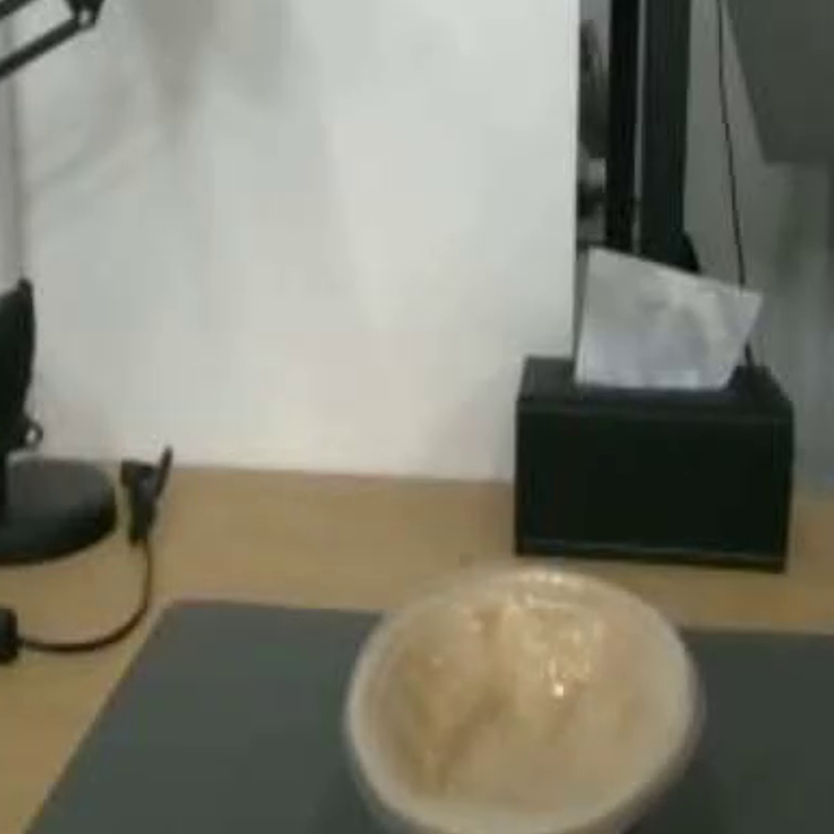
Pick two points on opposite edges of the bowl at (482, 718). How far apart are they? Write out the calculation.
Physical size ≈ 14.9 cm
Endpoints: (368, 636), (634, 828)
Apparent size = sqrt((634 - 368)^2 + (828 - 636)^2) = 328 px
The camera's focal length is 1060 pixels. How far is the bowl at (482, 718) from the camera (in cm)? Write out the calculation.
Depth = focal length * physical size / apparent size = 1060 * 14.9 / 328 = 48.2 cm
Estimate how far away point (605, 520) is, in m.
0.783
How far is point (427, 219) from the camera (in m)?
0.946
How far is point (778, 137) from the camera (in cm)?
215.6
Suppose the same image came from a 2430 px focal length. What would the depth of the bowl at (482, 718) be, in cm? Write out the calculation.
Depth = focal length * physical size / apparent size = 2430 * 14.9 / 328 = 110.4 cm
